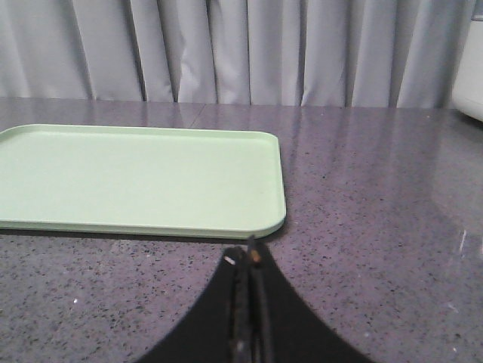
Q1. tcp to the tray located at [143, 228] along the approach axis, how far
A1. ~16.1 centimeters

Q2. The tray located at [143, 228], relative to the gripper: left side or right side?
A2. Left

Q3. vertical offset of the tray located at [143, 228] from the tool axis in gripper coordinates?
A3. Down 7.3 centimeters

